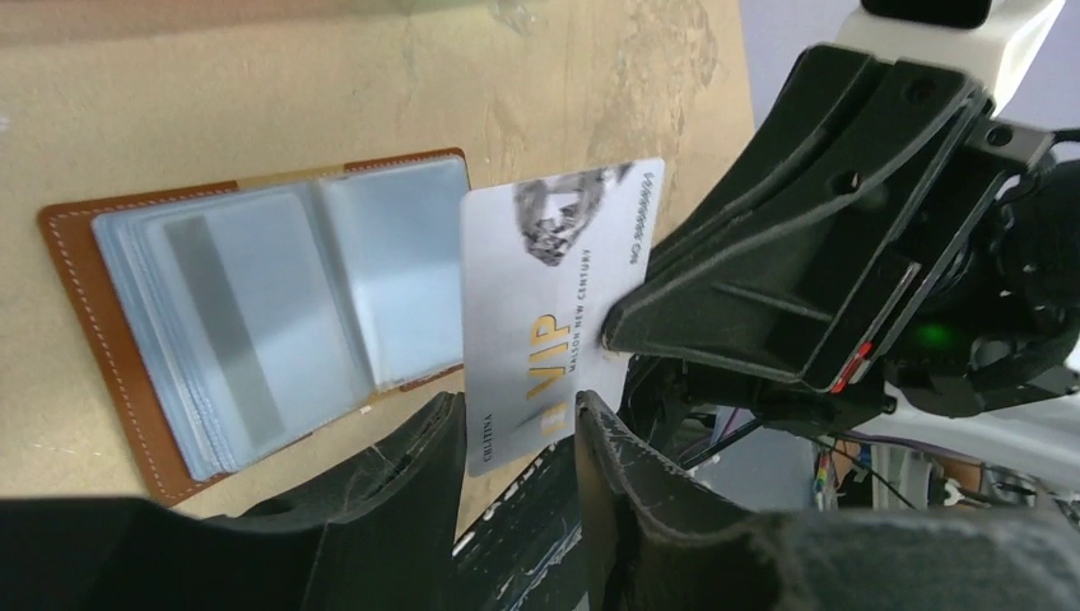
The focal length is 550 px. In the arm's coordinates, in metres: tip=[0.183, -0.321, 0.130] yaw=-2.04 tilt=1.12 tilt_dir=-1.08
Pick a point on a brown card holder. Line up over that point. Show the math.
Brown card holder: at (65, 219)
Going straight down, the gripper lands at: (519, 403)
Error right in the image ≈ -0.077 m
Error up in the image ≈ 0.053 m
Image right, in the arm's axes = (cos(yaw), sin(yaw)) = (cos(-2.04), sin(-2.04)) = (-0.452, -0.892)
Image up, in the arm's axes = (-sin(yaw), cos(yaw)) = (0.892, -0.452)
Move = error right · image right + error up · image up = -0.077 · (-0.452, -0.892) + 0.053 · (0.892, -0.452) = (0.082, 0.045) m
Target = tip + move = (0.183, -0.321) + (0.082, 0.045) = (0.265, -0.276) m
Distance to move = √(0.082² + 0.045²) = 0.094 m
Lined up already (within 0.02 m)? 0.094 ≥ 0.02, so no
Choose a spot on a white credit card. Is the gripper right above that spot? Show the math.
White credit card: at (557, 229)
Going straight down, the gripper lands at: (519, 403)
Error right in the image ≈ -0.014 m (as if seen from straight overhead; perspective puts the point's pixel right of the landing spot)
Error up in the image ≈ 0.043 m
Image right, in the arm's axes = (cos(yaw), sin(yaw)) = (cos(-2.04), sin(-2.04)) = (-0.452, -0.892)
Image up, in the arm's axes = (-sin(yaw), cos(yaw)) = (0.892, -0.452)
Move = error right · image right + error up · image up = -0.014 · (-0.452, -0.892) + 0.043 · (0.892, -0.452) = (0.045, -0.007) m
Target = tip + move = (0.183, -0.321) + (0.045, -0.007) = (0.228, -0.328) m
Distance to move = √(0.045² + (-0.007)²) = 0.046 m
Lined up (within 0.02 m)? 0.046 ≥ 0.02, so no
